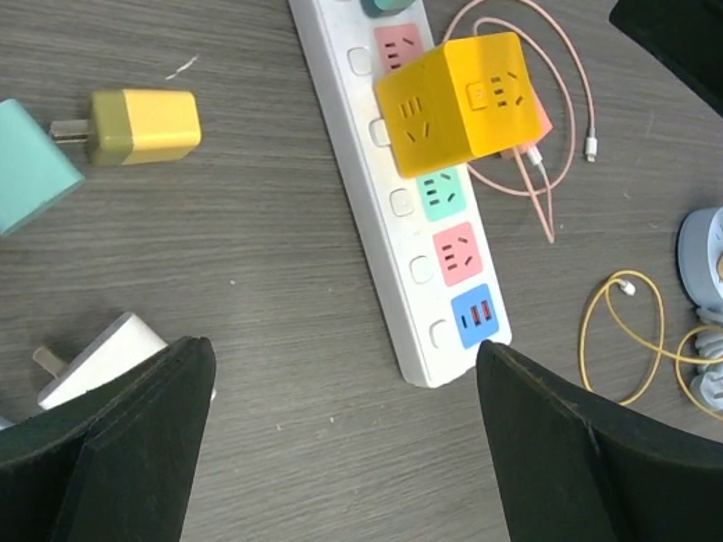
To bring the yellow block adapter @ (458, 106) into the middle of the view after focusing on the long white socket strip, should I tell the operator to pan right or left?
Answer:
Right.
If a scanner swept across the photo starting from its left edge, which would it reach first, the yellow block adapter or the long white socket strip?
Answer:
The long white socket strip.
